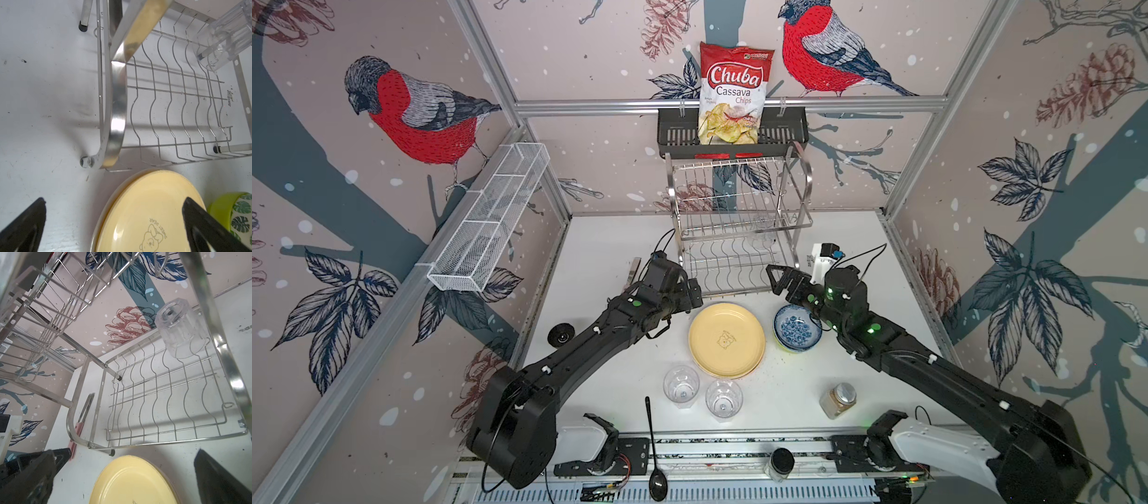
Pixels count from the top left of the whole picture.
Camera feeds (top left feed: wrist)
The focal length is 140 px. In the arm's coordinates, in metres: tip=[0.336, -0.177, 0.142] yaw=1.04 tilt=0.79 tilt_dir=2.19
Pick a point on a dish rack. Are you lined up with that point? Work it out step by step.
Dish rack: pixel (116, 98)
Spot straight below the gripper: (78, 180)
Error right in the image ≈ -0.002 m
Error up in the image ≈ 0.065 m
Image right, in the arm's axes = (cos(yaw), sin(yaw)) = (cos(1.04), sin(1.04)) = (0.506, 0.862)
Image up, in the arm's axes = (-sin(yaw), cos(yaw)) = (-0.862, 0.506)
Move = error right × image right + error up × image up = -0.002 × (0.506, 0.862) + 0.065 × (-0.862, 0.506) = (-0.057, 0.031) m
Goal = tip + move = (0.336, -0.177) + (-0.057, 0.031) = (0.279, -0.146) m
Length of the move = √((-0.057)² + 0.031²) = 0.065 m
Lined up (within 0.02 m)? 0.065 ≥ 0.02, so no
